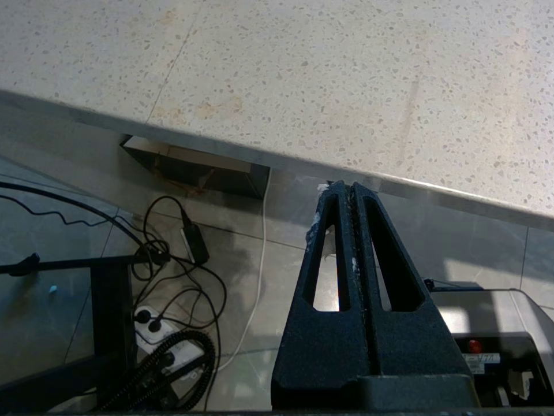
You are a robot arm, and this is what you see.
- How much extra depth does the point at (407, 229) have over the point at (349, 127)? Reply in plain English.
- The point at (407, 229) is farther by 755 millimeters.
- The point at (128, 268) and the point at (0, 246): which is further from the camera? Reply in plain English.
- The point at (0, 246) sits farther back.
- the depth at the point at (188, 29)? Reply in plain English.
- It's roughly 289 millimeters from the lens.
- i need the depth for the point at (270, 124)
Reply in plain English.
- It's roughly 268 millimeters from the lens.
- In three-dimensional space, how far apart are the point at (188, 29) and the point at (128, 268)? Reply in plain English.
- Estimated: 887 millimeters.
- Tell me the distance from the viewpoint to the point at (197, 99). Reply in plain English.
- Depth: 277 millimeters.
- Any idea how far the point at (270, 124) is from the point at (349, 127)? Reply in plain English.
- roughly 57 millimeters
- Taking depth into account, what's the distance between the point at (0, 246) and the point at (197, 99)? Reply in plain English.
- About 1259 millimeters apart.
